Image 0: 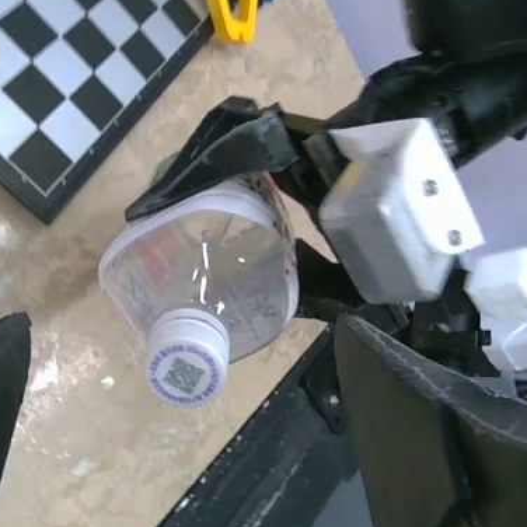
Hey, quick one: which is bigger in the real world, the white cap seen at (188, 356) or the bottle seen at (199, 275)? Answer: The bottle.
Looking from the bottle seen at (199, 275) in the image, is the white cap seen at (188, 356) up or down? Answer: Down.
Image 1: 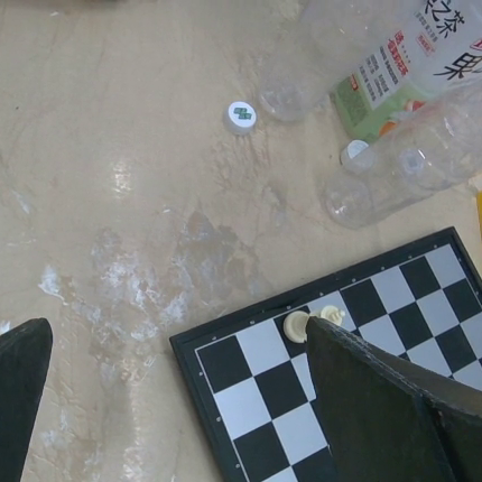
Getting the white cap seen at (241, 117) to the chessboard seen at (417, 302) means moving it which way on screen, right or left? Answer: Right.
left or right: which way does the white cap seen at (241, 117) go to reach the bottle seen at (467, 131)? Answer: Right.
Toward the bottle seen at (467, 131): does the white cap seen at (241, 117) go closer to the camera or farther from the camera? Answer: Closer.
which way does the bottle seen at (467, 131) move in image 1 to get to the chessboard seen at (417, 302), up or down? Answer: Down.
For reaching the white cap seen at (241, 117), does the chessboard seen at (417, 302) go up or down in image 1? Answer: Up.
